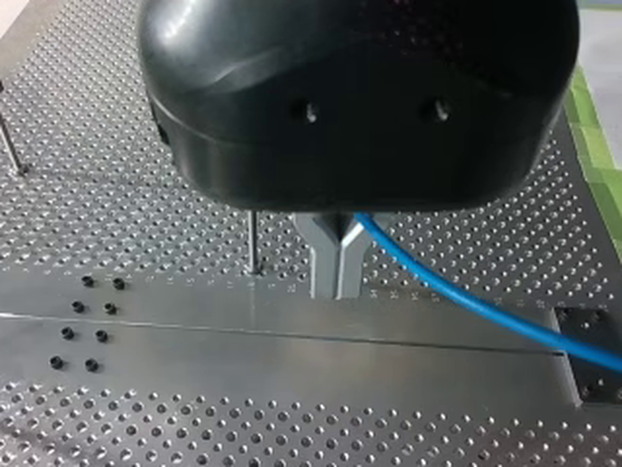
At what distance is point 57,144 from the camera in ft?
2.31

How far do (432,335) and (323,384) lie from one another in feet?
0.37

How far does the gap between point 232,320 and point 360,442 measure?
0.16 meters

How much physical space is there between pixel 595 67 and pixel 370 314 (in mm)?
598

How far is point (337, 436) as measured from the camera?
18.66 inches

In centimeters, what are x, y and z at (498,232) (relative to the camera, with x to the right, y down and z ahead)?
(20.0, -0.1, 64.1)

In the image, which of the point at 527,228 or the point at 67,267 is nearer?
the point at 67,267

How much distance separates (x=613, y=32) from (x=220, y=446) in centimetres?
90.2

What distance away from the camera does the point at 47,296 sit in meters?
0.55

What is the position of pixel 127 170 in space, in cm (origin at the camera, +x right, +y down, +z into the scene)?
(-21.3, -7.3, 68.1)

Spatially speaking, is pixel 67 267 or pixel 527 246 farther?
pixel 527 246

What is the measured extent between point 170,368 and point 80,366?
0.08 m

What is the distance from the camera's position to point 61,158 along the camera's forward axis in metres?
0.69

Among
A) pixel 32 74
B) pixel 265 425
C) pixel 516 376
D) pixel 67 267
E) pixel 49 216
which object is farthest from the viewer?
pixel 32 74

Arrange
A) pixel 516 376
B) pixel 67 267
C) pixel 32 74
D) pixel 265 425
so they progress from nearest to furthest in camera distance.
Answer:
pixel 265 425 < pixel 516 376 < pixel 67 267 < pixel 32 74

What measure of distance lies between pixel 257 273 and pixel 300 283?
0.145 feet

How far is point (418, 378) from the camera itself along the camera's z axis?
0.52 metres

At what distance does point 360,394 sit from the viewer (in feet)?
1.65

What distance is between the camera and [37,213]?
0.63 metres

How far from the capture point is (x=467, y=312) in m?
0.57

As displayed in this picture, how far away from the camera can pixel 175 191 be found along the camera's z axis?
2.170ft

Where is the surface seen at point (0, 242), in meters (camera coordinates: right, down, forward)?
(-0.317, 0.009, 0.596)

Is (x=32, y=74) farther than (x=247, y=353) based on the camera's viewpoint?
Yes
